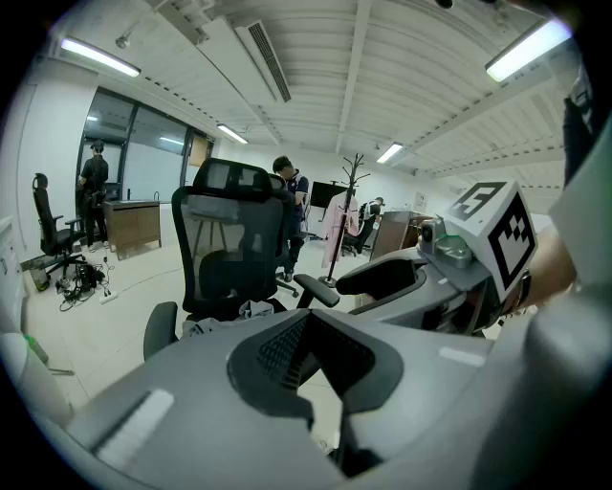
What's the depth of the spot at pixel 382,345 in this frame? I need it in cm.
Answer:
5.2 cm
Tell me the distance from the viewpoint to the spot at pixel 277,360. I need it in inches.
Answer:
2.7 in
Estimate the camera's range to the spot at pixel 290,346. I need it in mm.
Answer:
81 mm
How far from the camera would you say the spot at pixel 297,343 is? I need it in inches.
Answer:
3.5 in
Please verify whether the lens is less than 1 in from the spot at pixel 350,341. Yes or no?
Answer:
No
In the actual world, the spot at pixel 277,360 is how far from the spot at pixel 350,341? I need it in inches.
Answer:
1.7 in
